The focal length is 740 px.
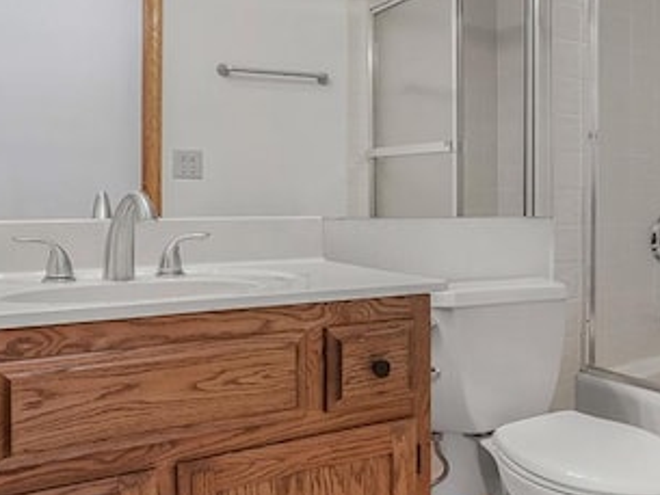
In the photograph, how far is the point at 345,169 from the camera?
1.85 m

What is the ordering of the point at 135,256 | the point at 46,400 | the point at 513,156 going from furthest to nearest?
1. the point at 513,156
2. the point at 135,256
3. the point at 46,400

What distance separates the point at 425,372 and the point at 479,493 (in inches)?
36.4

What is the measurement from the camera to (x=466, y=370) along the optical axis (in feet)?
5.68

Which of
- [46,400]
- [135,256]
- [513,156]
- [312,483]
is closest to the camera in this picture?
[46,400]

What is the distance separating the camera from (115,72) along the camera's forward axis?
1.60 metres

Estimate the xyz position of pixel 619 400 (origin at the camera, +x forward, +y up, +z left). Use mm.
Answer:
(2042, -440, -829)

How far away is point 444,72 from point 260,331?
1.08 metres

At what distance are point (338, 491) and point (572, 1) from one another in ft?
5.11

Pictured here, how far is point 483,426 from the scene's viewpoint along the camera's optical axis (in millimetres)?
1776

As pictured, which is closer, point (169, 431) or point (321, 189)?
point (169, 431)

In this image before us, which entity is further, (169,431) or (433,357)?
(433,357)

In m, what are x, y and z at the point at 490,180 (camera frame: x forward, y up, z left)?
(2.03, 0.19, -0.45)

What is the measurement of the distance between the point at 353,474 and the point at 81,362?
1.61 ft

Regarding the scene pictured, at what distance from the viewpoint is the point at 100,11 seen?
1.57 meters

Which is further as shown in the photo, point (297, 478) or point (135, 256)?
point (135, 256)

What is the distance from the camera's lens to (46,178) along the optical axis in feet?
5.10

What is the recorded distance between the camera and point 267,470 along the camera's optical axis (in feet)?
3.98

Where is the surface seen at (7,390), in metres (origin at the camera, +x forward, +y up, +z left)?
(1.04, -0.18, 0.41)

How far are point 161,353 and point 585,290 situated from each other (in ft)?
4.67

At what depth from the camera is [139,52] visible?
1616 mm

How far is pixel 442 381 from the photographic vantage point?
5.68ft

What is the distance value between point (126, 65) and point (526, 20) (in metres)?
1.11
